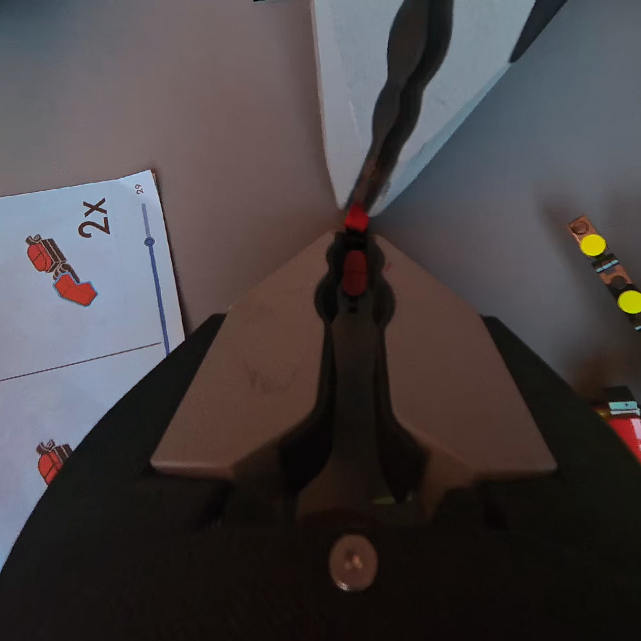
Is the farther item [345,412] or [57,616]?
[345,412]

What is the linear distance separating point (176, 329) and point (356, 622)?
0.113 meters

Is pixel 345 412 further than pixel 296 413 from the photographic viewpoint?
Yes

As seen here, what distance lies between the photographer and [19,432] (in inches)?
5.21

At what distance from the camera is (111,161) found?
153mm

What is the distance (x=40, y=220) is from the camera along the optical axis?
0.147 meters

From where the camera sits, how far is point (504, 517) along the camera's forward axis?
0.195 ft

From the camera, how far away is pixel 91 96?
156 millimetres

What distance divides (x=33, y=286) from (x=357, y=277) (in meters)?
0.106

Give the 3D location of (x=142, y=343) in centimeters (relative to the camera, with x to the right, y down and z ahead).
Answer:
(-5.7, 0.6, 14.2)

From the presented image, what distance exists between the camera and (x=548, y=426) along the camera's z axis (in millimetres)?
69

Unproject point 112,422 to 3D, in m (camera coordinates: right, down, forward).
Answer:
(-0.035, 0.017, 0.077)

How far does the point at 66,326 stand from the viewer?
0.462 feet

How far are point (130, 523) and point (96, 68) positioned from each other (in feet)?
0.552

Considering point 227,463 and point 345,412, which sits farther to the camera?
point 345,412

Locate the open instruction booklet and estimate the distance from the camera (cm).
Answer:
(2, 316), 13.9 cm

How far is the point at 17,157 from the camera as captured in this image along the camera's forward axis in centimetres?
15.0

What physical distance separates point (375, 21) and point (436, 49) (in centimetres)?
2.2
